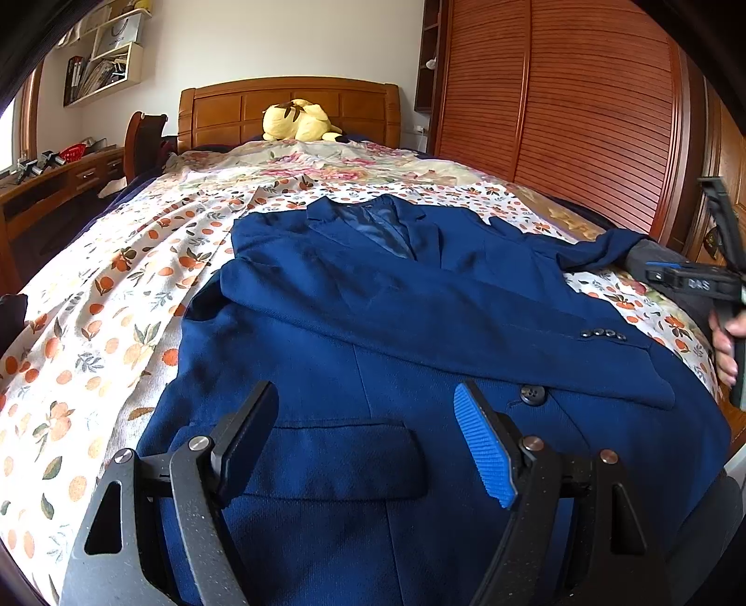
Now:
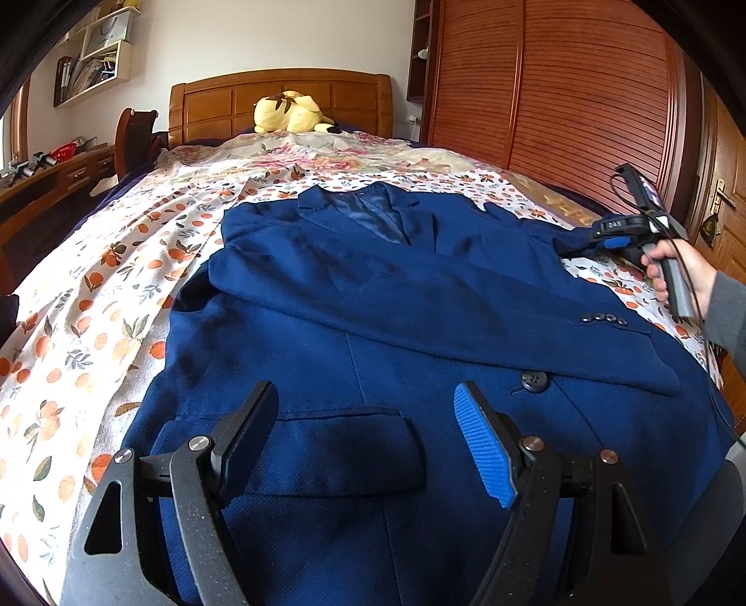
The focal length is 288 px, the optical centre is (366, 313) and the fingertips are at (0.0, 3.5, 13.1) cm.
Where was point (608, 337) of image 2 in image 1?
[607, 352]
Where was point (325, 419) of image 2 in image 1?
[334, 428]
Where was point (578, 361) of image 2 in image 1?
[576, 376]
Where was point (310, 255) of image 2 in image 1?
[319, 268]
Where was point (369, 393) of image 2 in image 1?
[375, 404]
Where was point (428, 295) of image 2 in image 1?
[432, 309]
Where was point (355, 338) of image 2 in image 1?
[362, 350]
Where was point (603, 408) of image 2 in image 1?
[599, 421]
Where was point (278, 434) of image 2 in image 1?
[289, 442]
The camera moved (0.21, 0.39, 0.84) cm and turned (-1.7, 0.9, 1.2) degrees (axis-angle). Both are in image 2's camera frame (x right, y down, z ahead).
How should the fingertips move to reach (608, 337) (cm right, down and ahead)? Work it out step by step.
Same point in image 1: (607, 352)
Lens distortion: too large to triangulate
Depth by eye ≈ 18.8 cm
Right of the camera ≈ 21.7 cm
Down from the camera ≈ 2.2 cm
From the fingertips = (right, down, depth) - fingertips = (21.7, 2.2, 18.8) - (0.0, 3.5, 13.1) = (21.7, -1.3, 5.7) cm
Would closing now pinch that exact spot? no
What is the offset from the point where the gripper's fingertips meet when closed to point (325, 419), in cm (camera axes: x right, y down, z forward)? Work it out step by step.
Same point in image 1: (334, 428)
Lens distortion: small
Without the rotation = (334, 428) rotated by (1.7, -0.9, -1.2) degrees = (332, 419)
Shift in x = 332 - 325 = 7 px, too small to triangulate
Depth by eye ≈ 13.0 cm
Right of the camera ≈ -1.9 cm
Down from the camera ≈ 5.1 cm
From the fingertips = (right, down, depth) - fingertips = (-1.9, 5.1, 13.0) - (0.0, 3.5, 13.1) = (-1.9, 1.6, -0.1) cm
Would closing now pinch that exact spot? maybe
